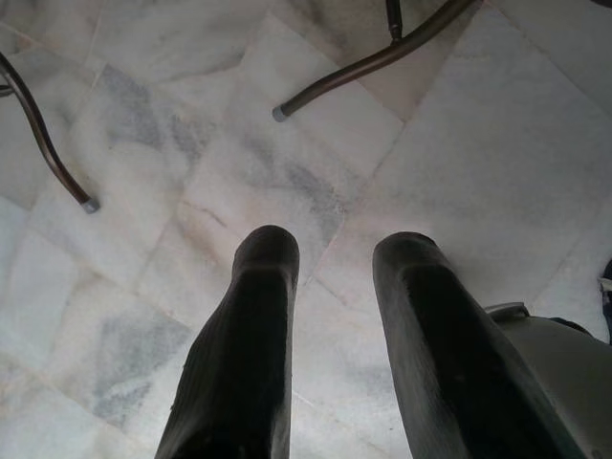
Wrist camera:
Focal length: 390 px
What's the spatial distance between the spot at x=507, y=227 and the tiled floor near x=238, y=173?
Straight line: 17.7 inches.
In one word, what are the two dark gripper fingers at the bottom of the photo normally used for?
Grasping
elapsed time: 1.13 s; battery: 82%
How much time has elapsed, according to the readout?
The elapsed time is 1.13 s.
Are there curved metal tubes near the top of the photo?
Yes, there are.
Depth check: is the spot at x=507, y=227 in front of the spot at x=111, y=397 from the camera's point of view?
yes
Distance, the spot at x=102, y=168 to the spot at x=111, y=397?
17.0 inches
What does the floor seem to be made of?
Marble or similar stone
depth of the tiled floor near x=238, y=173
I'd estimate 27.1 inches.
